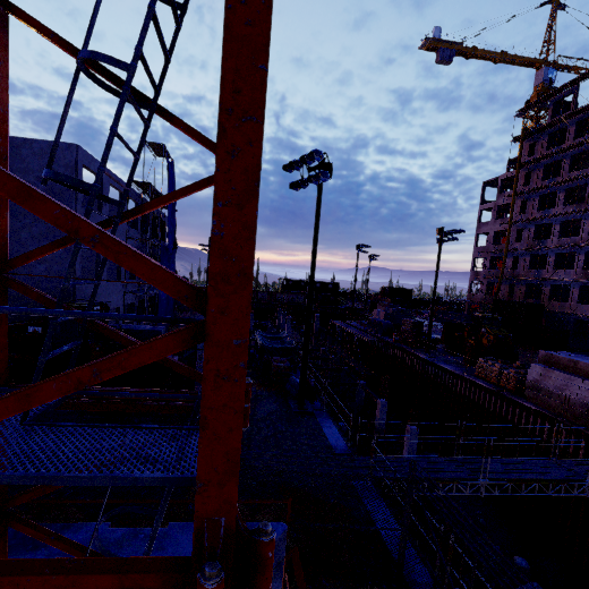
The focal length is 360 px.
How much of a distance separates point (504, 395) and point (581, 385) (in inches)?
180

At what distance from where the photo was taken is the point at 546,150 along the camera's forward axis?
51870 mm

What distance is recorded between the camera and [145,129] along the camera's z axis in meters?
3.42

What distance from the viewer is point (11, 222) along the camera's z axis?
1728cm

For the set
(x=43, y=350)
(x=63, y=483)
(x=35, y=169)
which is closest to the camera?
(x=63, y=483)

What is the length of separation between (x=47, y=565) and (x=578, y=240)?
56842 mm

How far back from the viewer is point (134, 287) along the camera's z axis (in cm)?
2899

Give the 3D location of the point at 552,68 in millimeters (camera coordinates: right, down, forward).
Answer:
(45353, -39839, 68887)

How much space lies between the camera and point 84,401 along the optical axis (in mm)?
3599

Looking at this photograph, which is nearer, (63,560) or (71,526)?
(63,560)

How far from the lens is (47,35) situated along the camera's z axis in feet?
11.0

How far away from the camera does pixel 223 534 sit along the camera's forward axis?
1.48 metres

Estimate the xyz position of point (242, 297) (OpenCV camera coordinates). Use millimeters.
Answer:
(-211, 14, 1436)

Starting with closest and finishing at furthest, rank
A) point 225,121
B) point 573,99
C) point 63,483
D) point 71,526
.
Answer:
point 225,121, point 63,483, point 71,526, point 573,99

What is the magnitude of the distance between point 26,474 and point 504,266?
6078cm

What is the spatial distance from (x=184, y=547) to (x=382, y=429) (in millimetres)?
26855

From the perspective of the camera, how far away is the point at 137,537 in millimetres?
4949

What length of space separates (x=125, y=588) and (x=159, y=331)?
18999 mm

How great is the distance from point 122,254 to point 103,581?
1395 millimetres

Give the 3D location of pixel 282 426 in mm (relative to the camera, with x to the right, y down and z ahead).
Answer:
(-544, 5500, 14771)

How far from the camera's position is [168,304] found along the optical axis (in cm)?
3509

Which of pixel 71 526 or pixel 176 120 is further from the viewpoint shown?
pixel 71 526

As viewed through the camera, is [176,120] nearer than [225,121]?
No
